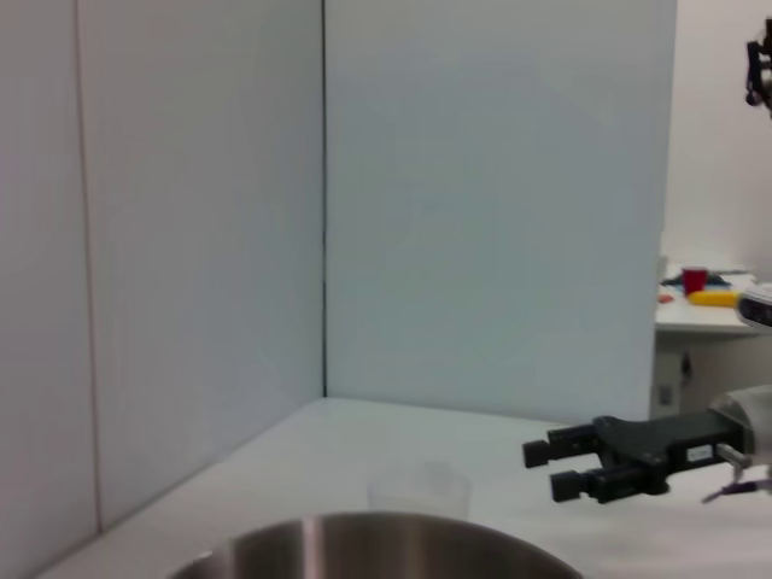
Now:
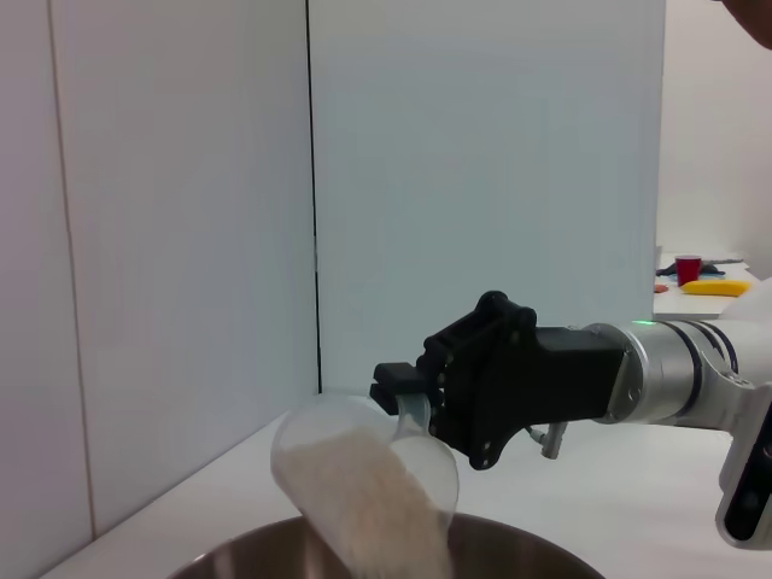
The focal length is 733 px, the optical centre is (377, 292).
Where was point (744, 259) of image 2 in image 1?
[751, 271]
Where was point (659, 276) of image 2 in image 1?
[664, 286]
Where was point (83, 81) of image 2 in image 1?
[102, 86]
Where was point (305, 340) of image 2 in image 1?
[311, 343]
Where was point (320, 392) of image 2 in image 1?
[325, 395]
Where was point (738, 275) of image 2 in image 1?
[745, 286]
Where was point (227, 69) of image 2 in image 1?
[242, 75]
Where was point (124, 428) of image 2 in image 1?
[132, 426]
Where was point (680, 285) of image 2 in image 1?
[687, 295]
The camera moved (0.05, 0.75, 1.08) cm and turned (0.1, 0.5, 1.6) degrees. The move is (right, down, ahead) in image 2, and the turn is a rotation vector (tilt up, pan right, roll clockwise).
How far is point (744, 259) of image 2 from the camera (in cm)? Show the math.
In image 1: (751, 271)
Lens distortion: small
Without the rotation = (751, 271) rotated by (-0.1, -0.5, -1.6) degrees = (742, 262)
Parallax in y = 262 − 259 = 3 px, too small to triangulate
Estimated depth ≈ 235.0 cm
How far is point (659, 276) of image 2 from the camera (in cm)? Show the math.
In image 1: (664, 286)
Lens distortion: small
Without the rotation = (664, 286) rotated by (-0.1, -0.5, -1.6) degrees = (656, 279)
Parallax in x = 656 − 659 = -3 px, too small to triangulate
Estimated depth ≈ 209.9 cm
